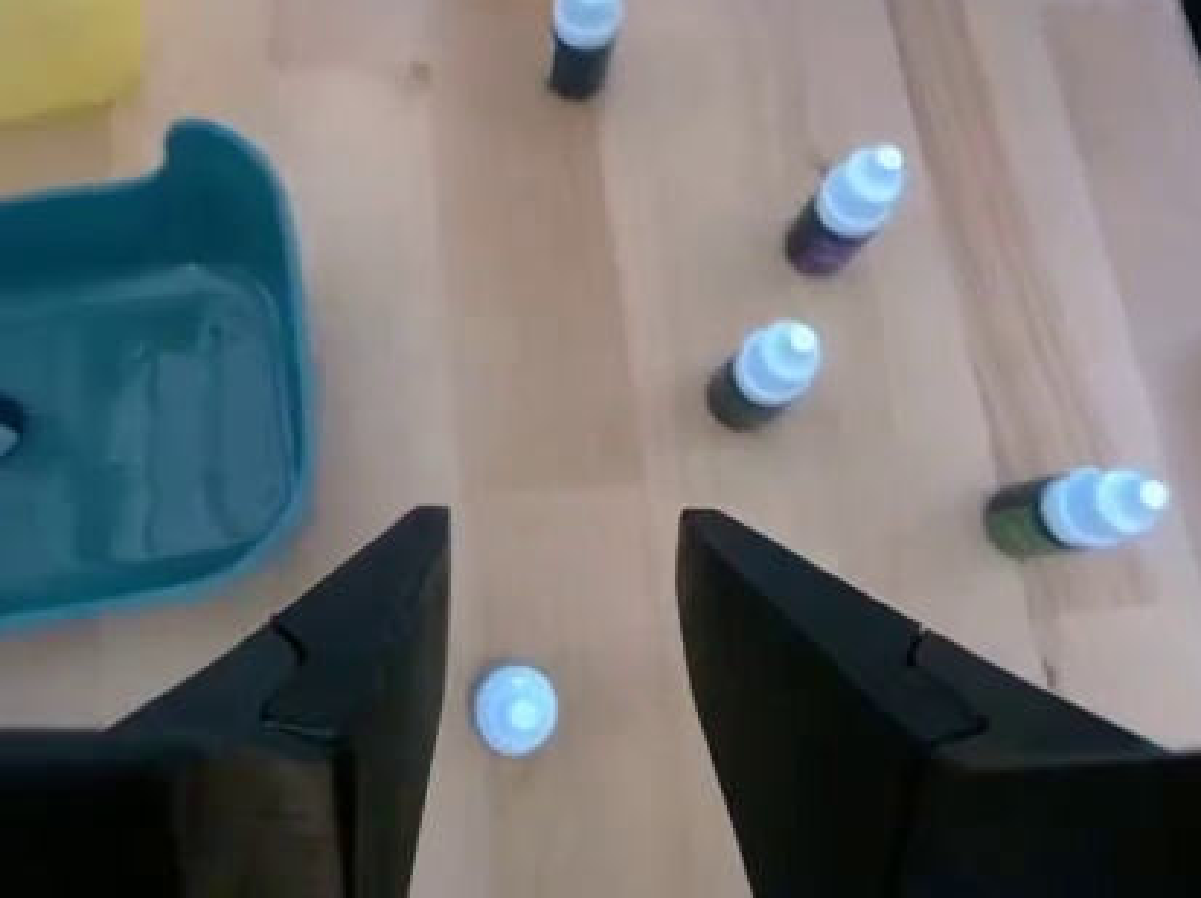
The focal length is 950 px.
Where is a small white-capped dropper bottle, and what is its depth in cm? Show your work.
Pixel: (513, 707)
Edge pixels: (516, 664), (516, 757)
Size in pixels = 757 − 664 = 93 px
Physical size ≈ 1.9 cm
Distance = focal length × physical size ÷ size in pixels = 950 × 1.9 ÷ 93 = 19.4 cm
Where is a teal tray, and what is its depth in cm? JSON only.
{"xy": [164, 184], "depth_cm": 22.5}
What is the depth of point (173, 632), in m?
0.234
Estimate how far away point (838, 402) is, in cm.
25.3
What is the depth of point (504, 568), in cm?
23.9
